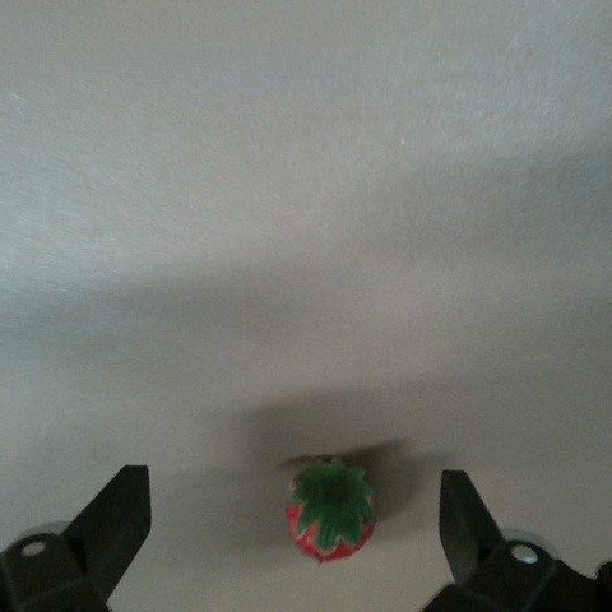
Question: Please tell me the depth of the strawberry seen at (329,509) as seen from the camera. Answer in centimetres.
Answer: 15.8 centimetres

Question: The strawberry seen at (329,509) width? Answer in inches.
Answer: 1.1 inches

